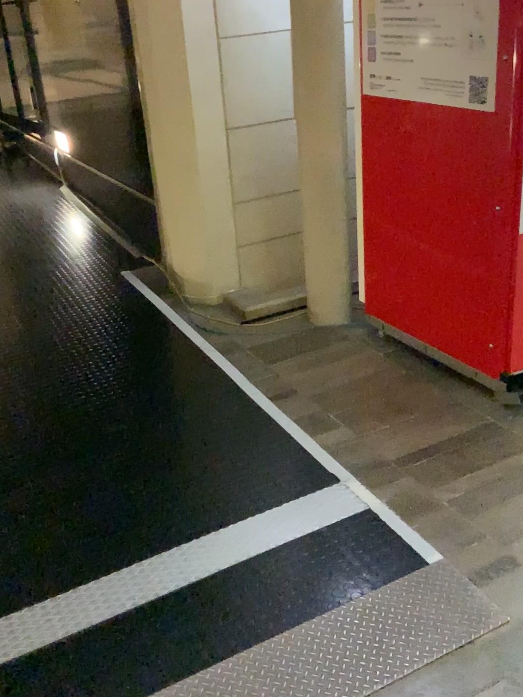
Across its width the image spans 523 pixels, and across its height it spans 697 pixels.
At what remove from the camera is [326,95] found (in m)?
3.31

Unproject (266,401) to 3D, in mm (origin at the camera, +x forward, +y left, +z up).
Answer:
(3015, -18, -199)

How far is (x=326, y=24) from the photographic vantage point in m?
3.18

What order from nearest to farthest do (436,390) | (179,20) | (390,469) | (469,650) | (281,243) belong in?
(469,650)
(390,469)
(436,390)
(179,20)
(281,243)

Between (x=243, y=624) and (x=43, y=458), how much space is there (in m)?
1.02

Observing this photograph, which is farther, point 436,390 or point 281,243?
point 281,243

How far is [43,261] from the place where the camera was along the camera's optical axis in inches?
166

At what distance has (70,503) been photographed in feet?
8.21

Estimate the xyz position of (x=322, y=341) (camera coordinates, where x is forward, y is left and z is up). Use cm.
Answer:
(358, -27, 3)

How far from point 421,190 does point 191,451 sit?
131cm

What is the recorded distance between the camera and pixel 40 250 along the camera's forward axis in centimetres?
435

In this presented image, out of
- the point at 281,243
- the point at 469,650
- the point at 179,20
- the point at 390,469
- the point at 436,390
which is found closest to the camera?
the point at 469,650

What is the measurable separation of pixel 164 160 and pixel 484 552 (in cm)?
246

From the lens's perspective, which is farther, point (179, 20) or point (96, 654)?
point (179, 20)

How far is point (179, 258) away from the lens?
407 centimetres

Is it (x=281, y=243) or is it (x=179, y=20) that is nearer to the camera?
(x=179, y=20)

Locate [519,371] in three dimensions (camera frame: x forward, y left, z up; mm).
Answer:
(2900, -931, -83)

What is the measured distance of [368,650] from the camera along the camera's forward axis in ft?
6.38

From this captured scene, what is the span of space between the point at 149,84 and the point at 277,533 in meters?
2.34

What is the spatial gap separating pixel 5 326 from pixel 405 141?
1907mm

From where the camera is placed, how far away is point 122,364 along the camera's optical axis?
129 inches

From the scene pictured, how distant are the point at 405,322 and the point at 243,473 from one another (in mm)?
1136

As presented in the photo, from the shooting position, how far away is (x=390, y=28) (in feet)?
9.59
